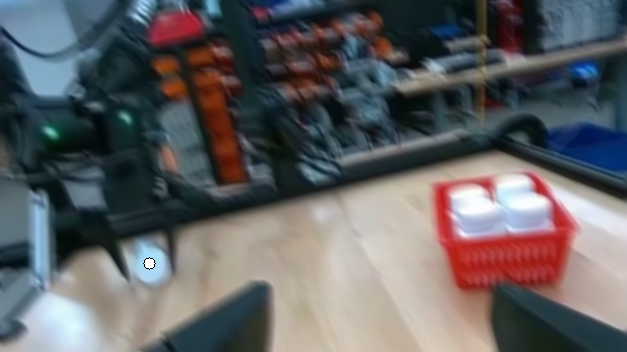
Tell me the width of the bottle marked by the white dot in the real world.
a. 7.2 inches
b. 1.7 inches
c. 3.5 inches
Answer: b
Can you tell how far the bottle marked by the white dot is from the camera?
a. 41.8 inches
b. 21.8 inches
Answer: b
